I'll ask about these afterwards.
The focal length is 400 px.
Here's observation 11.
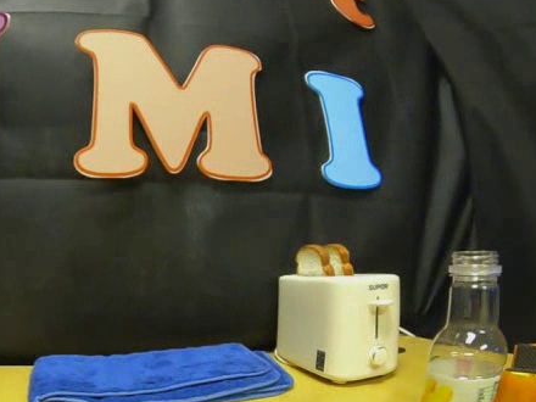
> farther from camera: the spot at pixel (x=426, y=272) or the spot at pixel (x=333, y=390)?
The spot at pixel (x=426, y=272), by depth.
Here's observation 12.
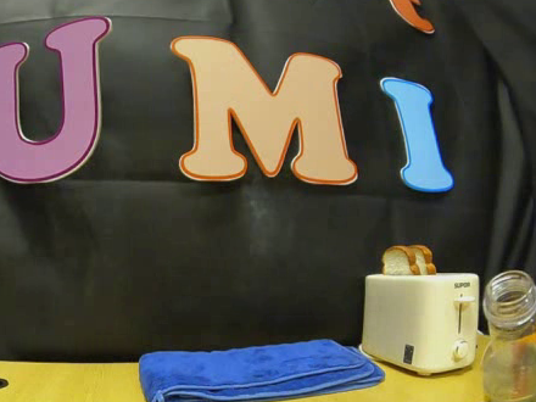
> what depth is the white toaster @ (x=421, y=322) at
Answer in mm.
Its depth is about 545 mm.
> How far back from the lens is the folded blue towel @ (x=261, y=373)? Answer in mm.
I'd say 513 mm.
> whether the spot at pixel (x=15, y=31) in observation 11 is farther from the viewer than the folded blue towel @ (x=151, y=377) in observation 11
yes
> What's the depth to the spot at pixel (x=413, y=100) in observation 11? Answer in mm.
It's 831 mm away.
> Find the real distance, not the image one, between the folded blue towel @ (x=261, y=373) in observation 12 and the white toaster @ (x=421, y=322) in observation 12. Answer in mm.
I'd say 263 mm.
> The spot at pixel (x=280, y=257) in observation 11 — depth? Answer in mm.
Looks like 710 mm.
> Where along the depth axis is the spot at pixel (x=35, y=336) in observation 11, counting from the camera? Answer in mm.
Close to 500 mm.
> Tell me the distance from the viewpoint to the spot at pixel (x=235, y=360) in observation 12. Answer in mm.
Depth: 561 mm.
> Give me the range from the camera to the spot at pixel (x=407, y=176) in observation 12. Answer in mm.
It's roughly 792 mm from the lens.
